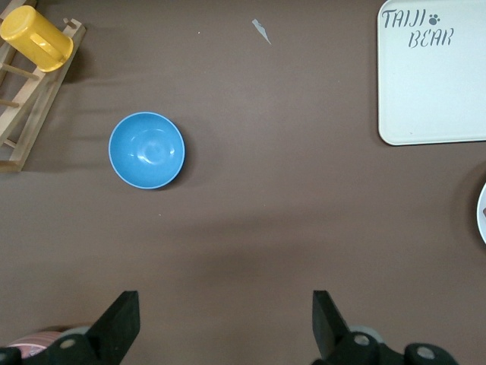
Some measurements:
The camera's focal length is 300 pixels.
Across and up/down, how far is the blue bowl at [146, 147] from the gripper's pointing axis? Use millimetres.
left by 176 millimetres / up by 99 millimetres
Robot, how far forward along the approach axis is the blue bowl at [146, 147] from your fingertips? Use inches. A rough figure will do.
approx. 16 inches
